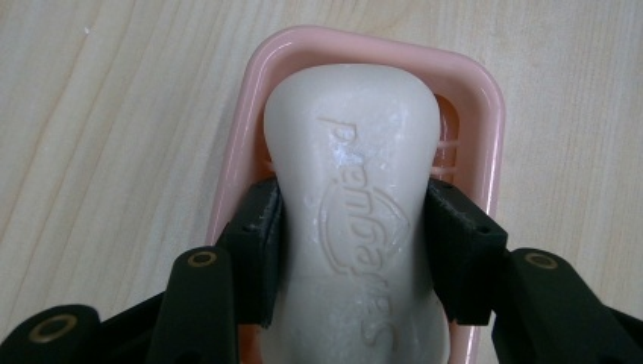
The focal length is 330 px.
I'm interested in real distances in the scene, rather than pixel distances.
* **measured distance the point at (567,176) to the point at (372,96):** 112 mm.
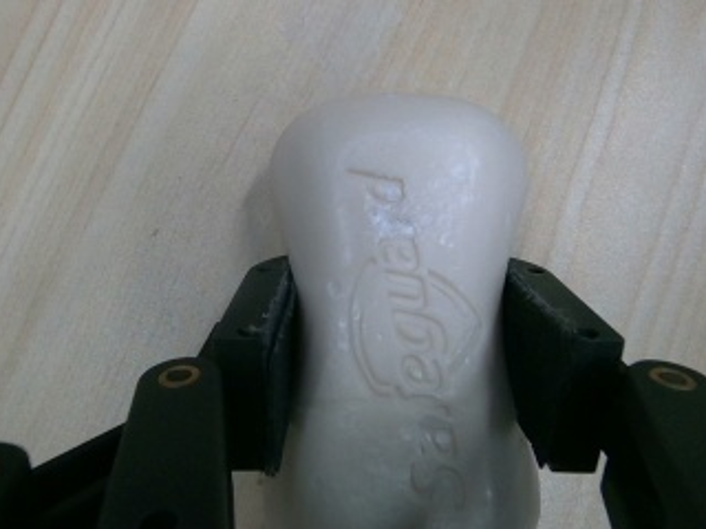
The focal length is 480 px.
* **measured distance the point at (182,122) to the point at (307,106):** 31 mm.
